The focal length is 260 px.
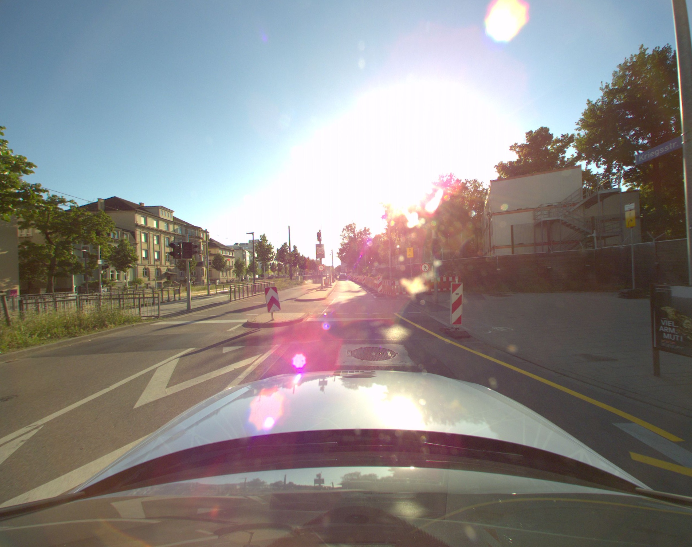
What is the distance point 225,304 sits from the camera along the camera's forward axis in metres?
14.0

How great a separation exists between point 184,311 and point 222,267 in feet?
128

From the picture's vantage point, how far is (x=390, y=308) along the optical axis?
1146 centimetres

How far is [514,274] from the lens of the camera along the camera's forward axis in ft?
49.7

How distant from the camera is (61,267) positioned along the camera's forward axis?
35.1 meters

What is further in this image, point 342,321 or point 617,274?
point 617,274

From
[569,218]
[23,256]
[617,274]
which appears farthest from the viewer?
[23,256]

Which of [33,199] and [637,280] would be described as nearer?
[33,199]

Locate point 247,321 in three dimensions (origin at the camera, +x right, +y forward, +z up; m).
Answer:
(-3.42, 8.59, -1.63)

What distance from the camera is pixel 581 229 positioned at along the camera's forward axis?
1953 cm

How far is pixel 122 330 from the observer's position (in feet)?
24.5

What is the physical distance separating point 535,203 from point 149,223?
69.6 m

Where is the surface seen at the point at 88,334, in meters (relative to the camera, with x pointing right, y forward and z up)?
(-6.94, 6.85, -1.63)

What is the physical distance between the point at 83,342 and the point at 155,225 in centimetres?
6623

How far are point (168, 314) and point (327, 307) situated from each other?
662cm

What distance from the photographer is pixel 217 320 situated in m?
8.97

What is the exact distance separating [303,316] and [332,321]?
1.12 m

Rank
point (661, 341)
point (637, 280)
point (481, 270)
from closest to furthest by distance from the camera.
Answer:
point (661, 341), point (637, 280), point (481, 270)

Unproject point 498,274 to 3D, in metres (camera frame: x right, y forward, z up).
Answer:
(8.85, 15.50, -0.18)

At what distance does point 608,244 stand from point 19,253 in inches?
2747

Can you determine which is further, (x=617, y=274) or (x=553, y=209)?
(x=553, y=209)

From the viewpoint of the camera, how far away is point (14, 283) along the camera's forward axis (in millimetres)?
31904

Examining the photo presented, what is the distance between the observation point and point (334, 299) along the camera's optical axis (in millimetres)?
15806
